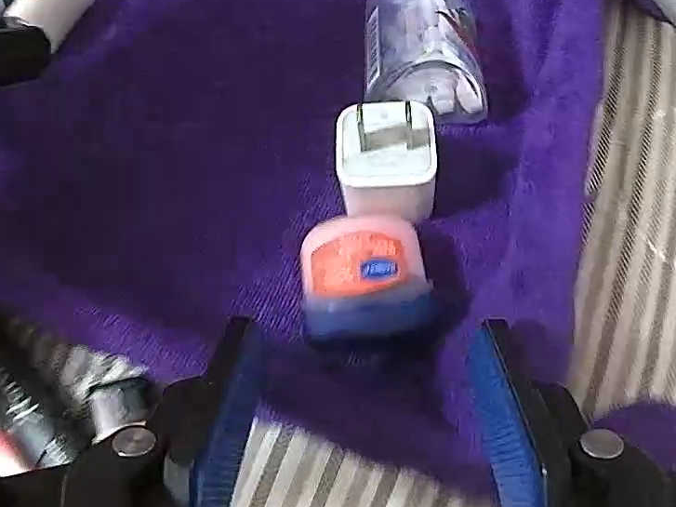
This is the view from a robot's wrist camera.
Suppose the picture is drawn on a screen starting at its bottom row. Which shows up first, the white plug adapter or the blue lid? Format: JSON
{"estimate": "the blue lid"}
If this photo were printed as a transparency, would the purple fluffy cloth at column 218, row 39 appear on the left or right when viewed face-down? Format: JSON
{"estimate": "right"}
